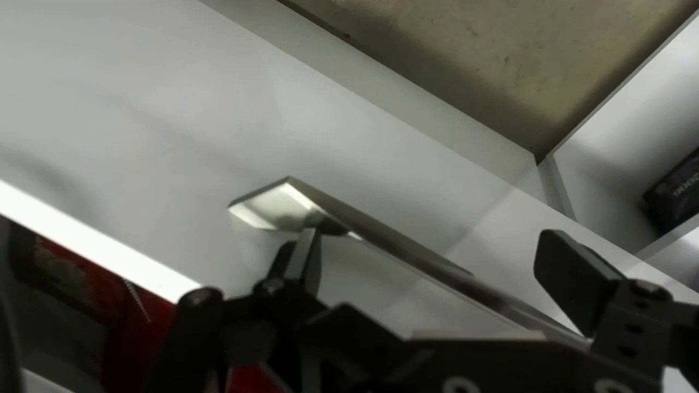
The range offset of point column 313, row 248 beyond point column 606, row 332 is five centimetres.
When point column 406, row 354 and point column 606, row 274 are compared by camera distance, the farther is point column 606, row 274.
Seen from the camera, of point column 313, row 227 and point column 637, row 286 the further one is point column 313, row 227.
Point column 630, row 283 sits twelve centimetres from the camera.
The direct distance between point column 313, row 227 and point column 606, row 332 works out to eleven centimetres.
